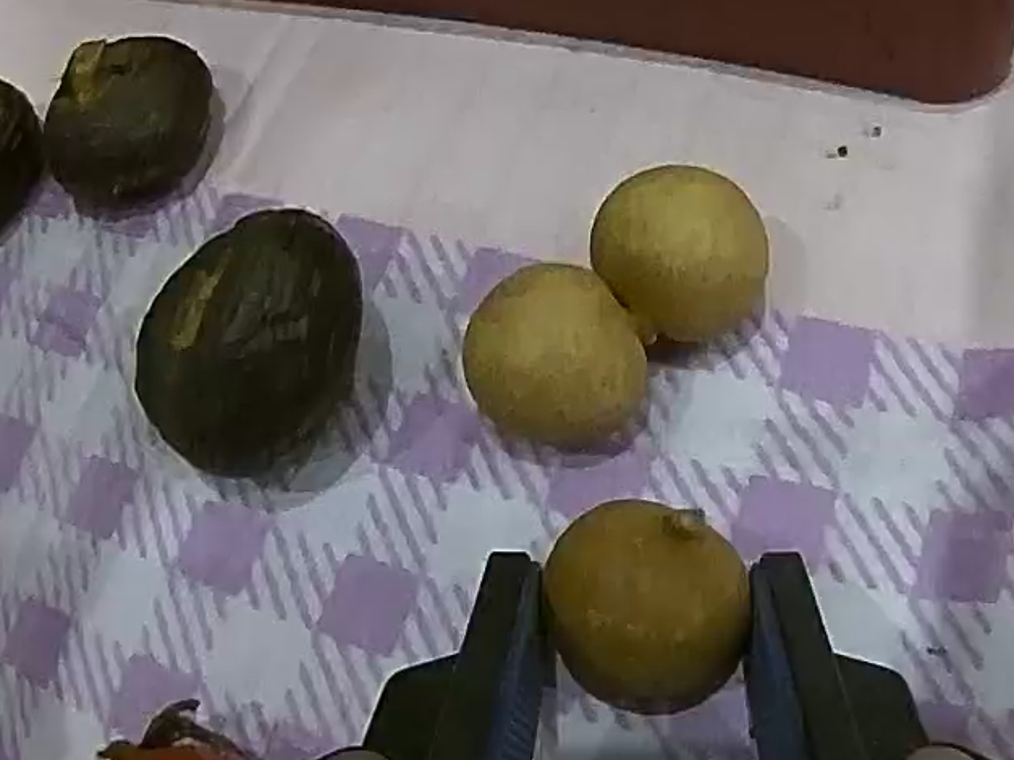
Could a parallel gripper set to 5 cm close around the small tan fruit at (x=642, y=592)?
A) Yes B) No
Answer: A
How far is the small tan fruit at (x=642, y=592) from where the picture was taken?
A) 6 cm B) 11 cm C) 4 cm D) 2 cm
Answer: B
